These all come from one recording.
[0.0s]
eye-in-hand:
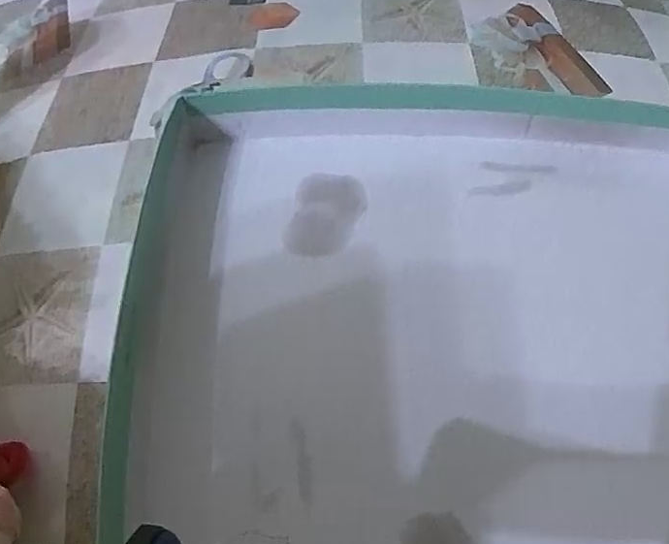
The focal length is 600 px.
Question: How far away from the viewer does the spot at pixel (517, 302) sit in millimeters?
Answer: About 229mm

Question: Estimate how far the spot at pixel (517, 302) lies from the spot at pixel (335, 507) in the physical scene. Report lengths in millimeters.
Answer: About 107mm

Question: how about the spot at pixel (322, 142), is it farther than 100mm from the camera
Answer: Yes

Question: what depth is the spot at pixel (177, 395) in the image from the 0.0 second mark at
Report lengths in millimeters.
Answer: About 214mm

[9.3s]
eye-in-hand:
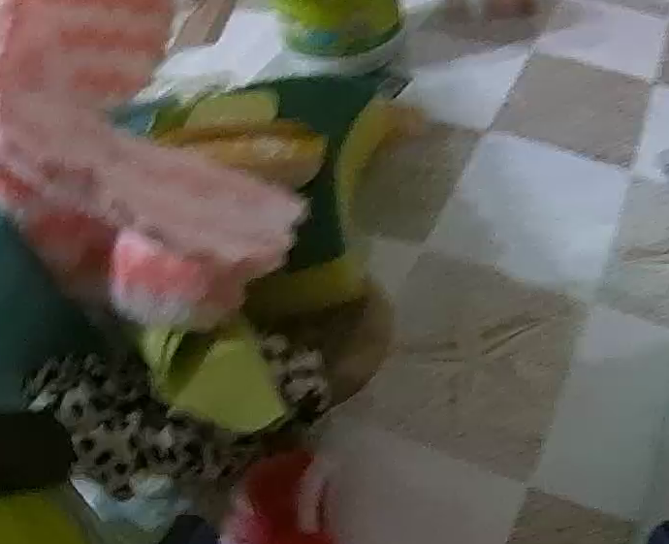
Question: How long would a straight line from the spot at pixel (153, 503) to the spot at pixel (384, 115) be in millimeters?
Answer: About 163mm

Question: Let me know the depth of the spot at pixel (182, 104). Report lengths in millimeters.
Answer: About 233mm

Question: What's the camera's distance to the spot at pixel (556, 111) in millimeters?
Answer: About 237mm

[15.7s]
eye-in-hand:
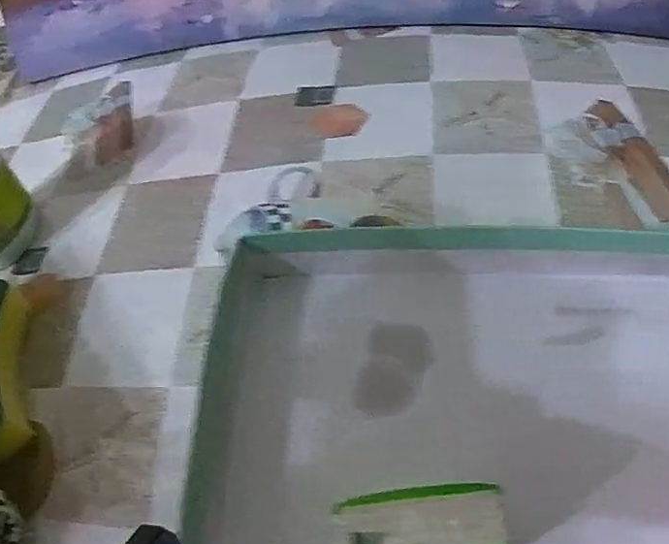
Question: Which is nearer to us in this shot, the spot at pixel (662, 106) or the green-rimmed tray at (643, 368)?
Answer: The green-rimmed tray at (643, 368)

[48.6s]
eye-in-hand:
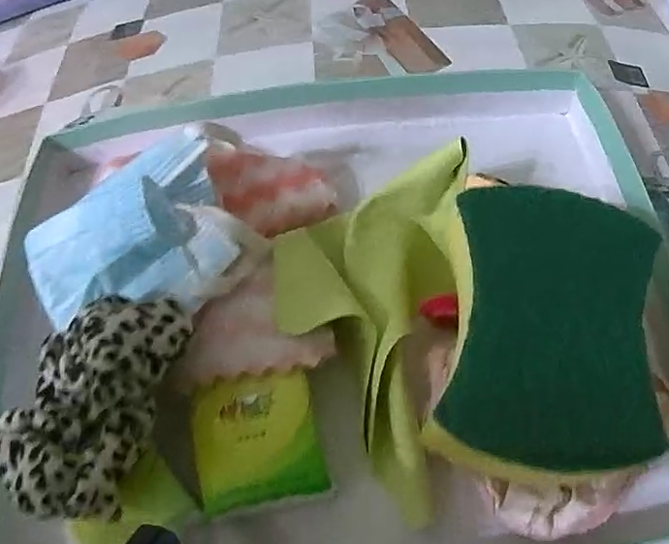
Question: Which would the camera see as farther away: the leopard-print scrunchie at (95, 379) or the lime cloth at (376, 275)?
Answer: The lime cloth

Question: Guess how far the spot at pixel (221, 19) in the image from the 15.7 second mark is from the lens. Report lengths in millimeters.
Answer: About 418mm

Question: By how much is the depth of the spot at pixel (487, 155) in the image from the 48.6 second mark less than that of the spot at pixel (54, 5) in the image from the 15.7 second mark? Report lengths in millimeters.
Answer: 126mm

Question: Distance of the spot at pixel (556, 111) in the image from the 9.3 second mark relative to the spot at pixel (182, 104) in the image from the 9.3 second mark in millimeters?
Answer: About 155mm

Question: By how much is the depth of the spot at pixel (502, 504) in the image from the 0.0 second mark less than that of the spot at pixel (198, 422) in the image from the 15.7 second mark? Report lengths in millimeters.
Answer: 29mm

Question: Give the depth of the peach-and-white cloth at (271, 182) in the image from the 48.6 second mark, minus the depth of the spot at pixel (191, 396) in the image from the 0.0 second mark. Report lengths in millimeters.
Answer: 45mm

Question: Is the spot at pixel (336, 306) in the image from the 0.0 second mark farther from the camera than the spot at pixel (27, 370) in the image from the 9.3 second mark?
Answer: Yes

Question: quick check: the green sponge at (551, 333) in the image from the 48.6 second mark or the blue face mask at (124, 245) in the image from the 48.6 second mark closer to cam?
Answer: The green sponge

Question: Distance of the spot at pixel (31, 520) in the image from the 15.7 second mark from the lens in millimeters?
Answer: About 234mm

